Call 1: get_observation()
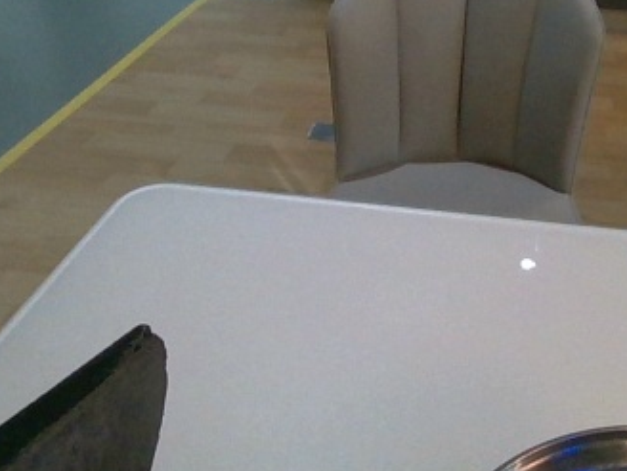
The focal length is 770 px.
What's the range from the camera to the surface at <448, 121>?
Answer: It's about 146 cm away.
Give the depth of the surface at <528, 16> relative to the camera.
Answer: Its depth is about 130 cm.
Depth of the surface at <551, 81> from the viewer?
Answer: The surface at <551, 81> sits about 129 cm away.
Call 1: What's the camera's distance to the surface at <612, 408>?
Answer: I'd estimate 57 cm.
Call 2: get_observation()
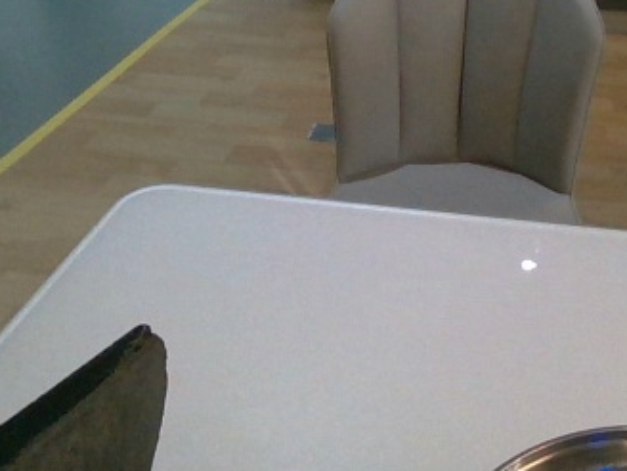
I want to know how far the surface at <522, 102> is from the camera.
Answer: The depth is 136 cm.
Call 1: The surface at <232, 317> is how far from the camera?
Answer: Looks like 68 cm.
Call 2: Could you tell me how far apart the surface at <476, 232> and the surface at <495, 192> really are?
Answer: Approximately 64 cm.
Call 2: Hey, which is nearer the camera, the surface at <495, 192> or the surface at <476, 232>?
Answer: The nearer one is the surface at <476, 232>.
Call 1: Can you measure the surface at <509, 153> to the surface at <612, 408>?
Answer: My estimate is 93 cm.
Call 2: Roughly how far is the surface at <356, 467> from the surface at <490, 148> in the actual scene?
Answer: approx 101 cm
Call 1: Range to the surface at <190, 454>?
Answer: Roughly 56 cm.
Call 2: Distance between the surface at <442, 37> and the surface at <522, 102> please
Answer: That's roughly 19 cm.
